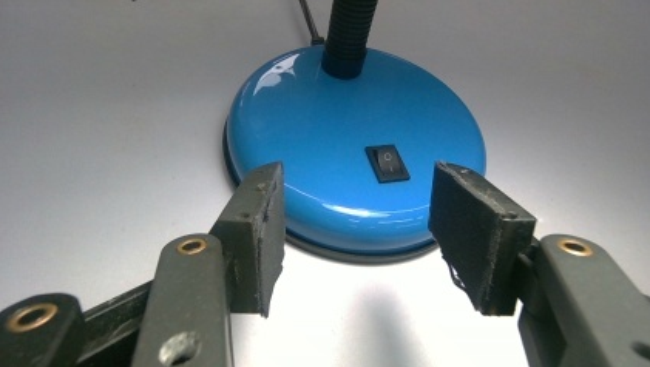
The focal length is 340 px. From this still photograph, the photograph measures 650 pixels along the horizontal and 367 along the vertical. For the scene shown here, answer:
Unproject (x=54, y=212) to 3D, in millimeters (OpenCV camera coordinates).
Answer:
(-119, 13, 146)

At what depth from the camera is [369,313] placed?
13.8 cm

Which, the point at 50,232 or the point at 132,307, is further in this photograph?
the point at 50,232

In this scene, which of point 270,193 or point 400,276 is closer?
point 270,193

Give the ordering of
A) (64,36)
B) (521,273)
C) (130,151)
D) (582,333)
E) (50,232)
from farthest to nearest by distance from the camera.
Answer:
(64,36) → (130,151) → (50,232) → (521,273) → (582,333)

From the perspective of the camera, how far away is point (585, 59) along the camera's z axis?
0.978ft

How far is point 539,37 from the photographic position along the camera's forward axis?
310 mm

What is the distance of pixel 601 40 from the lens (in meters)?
0.32

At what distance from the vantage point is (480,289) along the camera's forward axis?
7.9cm

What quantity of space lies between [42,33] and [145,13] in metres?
0.07

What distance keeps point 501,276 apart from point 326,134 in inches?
4.12

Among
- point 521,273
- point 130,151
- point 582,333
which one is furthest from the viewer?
point 130,151

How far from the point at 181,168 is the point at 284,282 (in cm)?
7.9

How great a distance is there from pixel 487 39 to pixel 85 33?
313mm

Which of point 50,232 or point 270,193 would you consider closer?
point 270,193

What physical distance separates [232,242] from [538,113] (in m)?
0.25

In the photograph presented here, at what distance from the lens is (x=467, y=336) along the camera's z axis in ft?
0.45

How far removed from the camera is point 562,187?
19.7 cm

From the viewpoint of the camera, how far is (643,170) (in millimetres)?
217

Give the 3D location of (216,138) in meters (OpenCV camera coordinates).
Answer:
(-0.059, -0.025, 0.184)

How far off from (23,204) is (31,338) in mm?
134

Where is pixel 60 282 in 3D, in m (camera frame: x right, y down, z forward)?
(-0.103, 0.039, 0.129)

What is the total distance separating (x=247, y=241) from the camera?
0.237 ft
